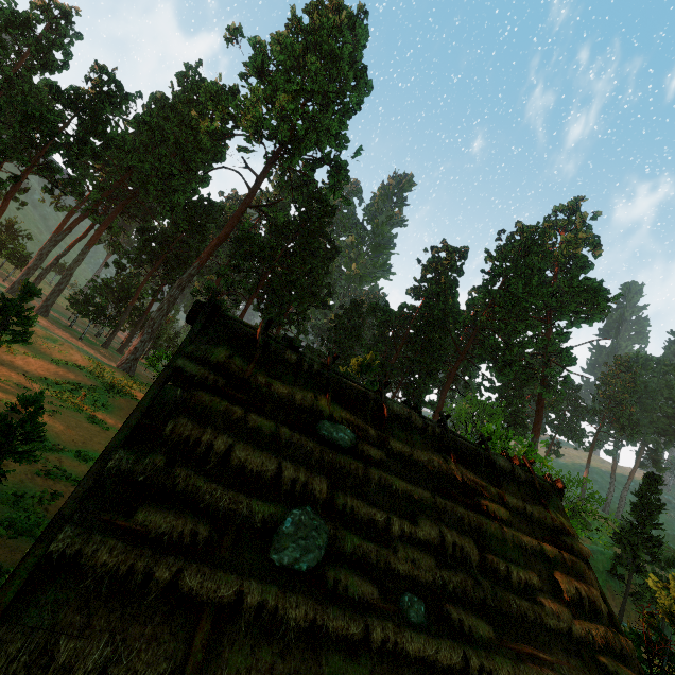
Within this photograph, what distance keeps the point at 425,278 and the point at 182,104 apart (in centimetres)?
3885

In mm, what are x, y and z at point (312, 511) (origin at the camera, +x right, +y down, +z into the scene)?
(-427, 2992, 5856)

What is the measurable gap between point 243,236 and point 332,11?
30.5 metres

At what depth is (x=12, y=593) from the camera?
3.48 metres

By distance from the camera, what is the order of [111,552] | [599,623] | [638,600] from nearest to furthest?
[111,552]
[599,623]
[638,600]

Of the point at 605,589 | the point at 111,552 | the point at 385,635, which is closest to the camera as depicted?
the point at 111,552

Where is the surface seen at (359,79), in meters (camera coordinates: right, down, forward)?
(2.69, -31.70, 41.65)

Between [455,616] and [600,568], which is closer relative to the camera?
[455,616]

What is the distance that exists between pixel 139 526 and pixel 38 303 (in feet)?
184

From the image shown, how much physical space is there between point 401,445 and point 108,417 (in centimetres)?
2393

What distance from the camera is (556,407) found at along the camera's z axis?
64.5 meters

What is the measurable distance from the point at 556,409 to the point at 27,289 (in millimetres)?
76570

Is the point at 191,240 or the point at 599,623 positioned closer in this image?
the point at 599,623

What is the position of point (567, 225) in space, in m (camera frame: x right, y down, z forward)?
(37.79, -18.40, 55.79)

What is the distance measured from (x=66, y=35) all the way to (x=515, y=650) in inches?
2345

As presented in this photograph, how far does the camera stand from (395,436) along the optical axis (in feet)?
28.6

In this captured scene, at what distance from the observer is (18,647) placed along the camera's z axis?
336cm

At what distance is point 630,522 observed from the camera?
38857mm

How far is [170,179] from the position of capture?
42.4 metres

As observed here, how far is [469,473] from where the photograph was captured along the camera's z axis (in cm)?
922

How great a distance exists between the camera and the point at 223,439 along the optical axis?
5884 millimetres

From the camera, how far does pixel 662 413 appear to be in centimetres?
6946
